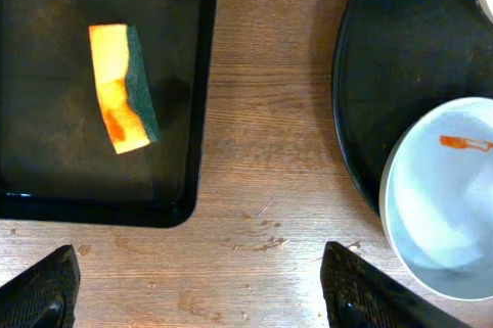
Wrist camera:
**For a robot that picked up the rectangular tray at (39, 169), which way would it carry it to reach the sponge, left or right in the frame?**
right

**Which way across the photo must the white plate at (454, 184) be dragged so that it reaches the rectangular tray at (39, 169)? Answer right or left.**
left

